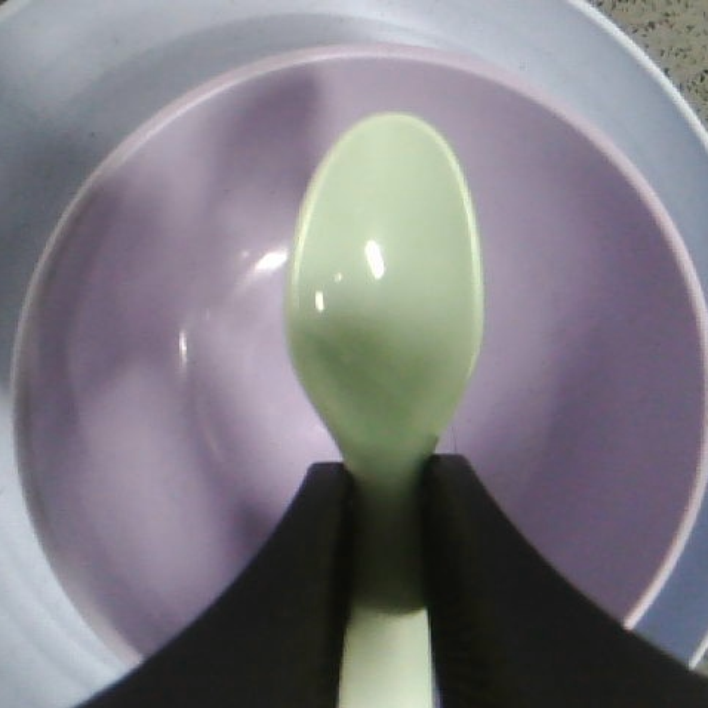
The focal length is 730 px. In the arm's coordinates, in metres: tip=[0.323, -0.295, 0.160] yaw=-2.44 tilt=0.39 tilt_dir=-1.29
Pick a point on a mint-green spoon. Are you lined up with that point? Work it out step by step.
Mint-green spoon: pixel (385, 288)
Spot straight below the gripper: (386, 509)
Offset right in the picture ≈ 0.000 m
Offset up in the picture ≈ 0.037 m
Picture right, in the arm's axes = (cos(yaw), sin(yaw)) = (cos(-2.44), sin(-2.44)) = (-0.764, -0.645)
Picture up, in the arm's axes = (-sin(yaw), cos(yaw)) = (0.645, -0.764)
Move = offset right * picture right + offset up * picture up = 0.000 * (-0.764, -0.645) + 0.037 * (0.645, -0.764) = (0.024, -0.028) m
Target = tip + move = (0.323, -0.295) + (0.024, -0.028) = (0.347, -0.323) m
Length of the move = sqrt(0.024^2 + (-0.028)^2) = 0.037 m
Lined up (within 0.02 m)? 0.037 >= 0.02, so no
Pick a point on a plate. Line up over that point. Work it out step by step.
Plate: pixel (30, 104)
Spot straight below the gripper: (386, 509)
Offset right in the picture ≈ -0.071 m
Offset up in the picture ≈ 0.079 m
Picture right, in the arm's axes = (cos(yaw), sin(yaw)) = (cos(-2.44), sin(-2.44)) = (-0.764, -0.645)
Picture up, in the arm's axes = (-sin(yaw), cos(yaw)) = (0.645, -0.764)
Move = offset right * picture right + offset up * picture up = -0.071 * (-0.764, -0.645) + 0.079 * (0.645, -0.764) = (0.105, -0.015) m
Target = tip + move = (0.323, -0.295) + (0.105, -0.015) = (0.428, -0.310) m
Length of the move = sqrt(0.105^2 + (-0.015)^2) = 0.106 m
Lined up already (within 0.02 m)? 0.106 >= 0.02, so no
